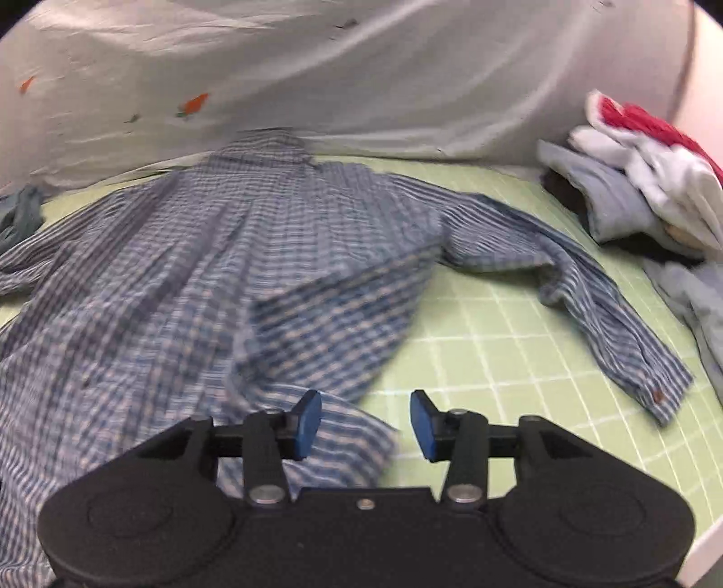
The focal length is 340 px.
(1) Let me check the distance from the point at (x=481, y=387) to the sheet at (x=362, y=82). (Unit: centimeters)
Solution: Roughly 45.7 centimeters in a straight line.
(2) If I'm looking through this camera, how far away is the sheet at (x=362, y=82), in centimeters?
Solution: Looks like 42.5 centimeters.
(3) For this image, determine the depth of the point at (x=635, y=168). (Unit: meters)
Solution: Around 0.300 meters.
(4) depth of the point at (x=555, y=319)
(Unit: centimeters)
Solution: Around 28.3 centimeters.
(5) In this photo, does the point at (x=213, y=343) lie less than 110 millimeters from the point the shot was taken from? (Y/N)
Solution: N
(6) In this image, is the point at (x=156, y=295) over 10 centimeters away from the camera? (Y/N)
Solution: Y
